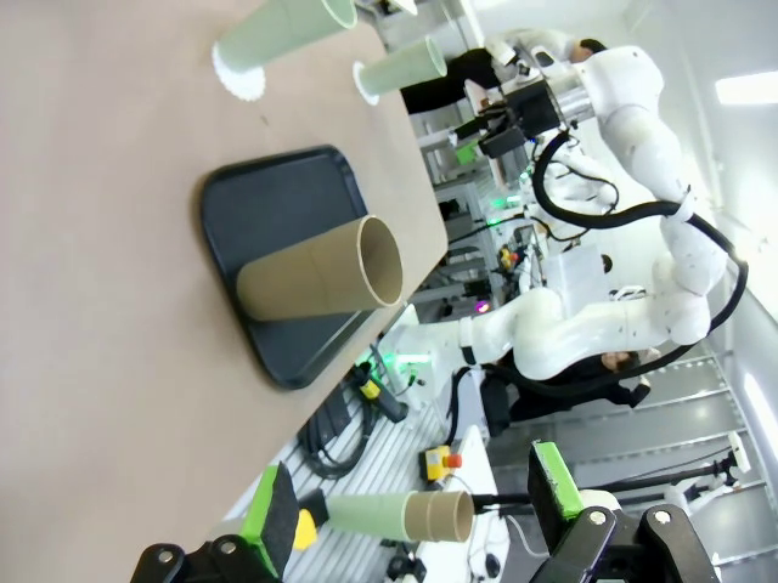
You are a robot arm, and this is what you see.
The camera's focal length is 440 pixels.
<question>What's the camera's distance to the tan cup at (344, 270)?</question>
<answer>35.8 cm.</answer>
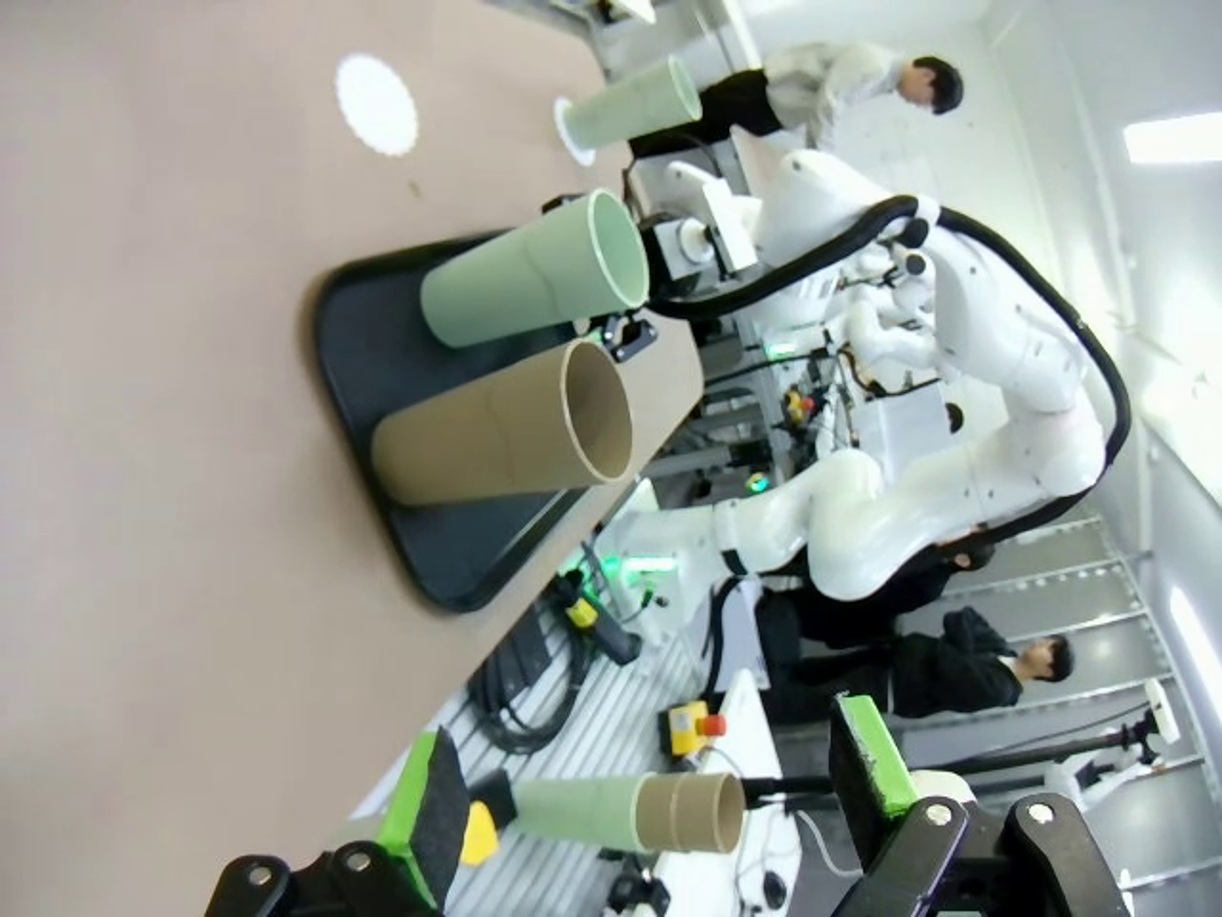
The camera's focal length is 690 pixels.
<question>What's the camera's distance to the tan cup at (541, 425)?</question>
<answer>35.7 cm.</answer>
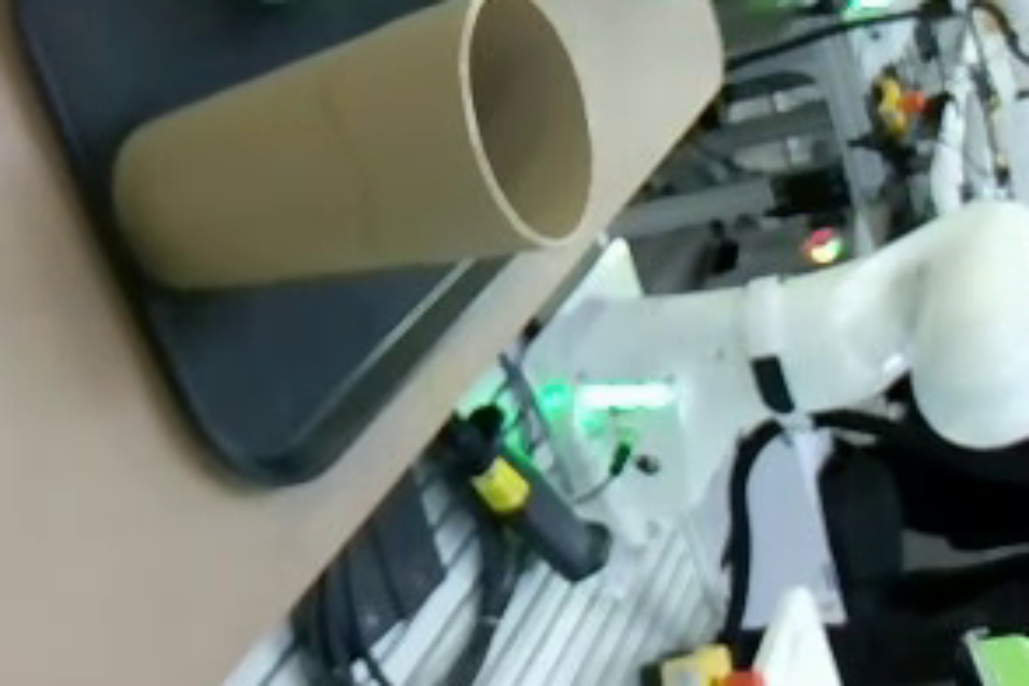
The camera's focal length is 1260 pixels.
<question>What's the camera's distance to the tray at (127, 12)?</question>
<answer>43.6 cm.</answer>
